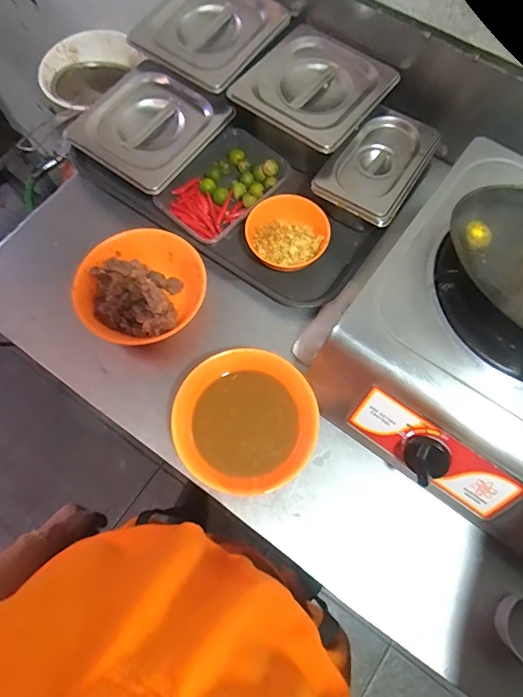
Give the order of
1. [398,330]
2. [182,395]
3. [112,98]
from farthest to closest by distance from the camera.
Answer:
[112,98] > [182,395] > [398,330]

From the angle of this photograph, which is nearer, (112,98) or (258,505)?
(258,505)

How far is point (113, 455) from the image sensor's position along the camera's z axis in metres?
1.50

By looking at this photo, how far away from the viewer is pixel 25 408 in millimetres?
1432

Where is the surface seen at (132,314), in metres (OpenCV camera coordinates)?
(-0.158, -0.042, 0.548)

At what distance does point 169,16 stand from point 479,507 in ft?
2.48

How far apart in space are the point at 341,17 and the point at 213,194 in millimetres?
312

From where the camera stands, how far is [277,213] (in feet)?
1.94

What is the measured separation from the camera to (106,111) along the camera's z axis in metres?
0.62

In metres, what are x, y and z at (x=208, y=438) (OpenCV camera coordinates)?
(-0.059, 0.100, 0.492)

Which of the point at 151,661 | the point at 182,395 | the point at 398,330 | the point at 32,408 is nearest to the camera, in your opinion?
the point at 151,661

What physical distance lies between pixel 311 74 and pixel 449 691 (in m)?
1.44

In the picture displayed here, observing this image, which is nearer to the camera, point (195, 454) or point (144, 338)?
point (195, 454)

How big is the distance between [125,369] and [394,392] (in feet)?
1.09

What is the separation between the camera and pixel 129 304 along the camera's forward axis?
1.805ft

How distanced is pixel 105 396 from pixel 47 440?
1.06m

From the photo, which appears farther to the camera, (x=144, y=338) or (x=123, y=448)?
(x=123, y=448)

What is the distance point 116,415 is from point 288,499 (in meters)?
0.24

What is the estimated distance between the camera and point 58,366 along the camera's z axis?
57.7 cm

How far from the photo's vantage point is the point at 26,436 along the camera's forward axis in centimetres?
144.5

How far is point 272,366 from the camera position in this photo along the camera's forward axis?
504mm

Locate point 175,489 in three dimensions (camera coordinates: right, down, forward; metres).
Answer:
(-0.277, 0.452, 1.432)

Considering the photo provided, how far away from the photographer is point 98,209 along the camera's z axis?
0.63 metres
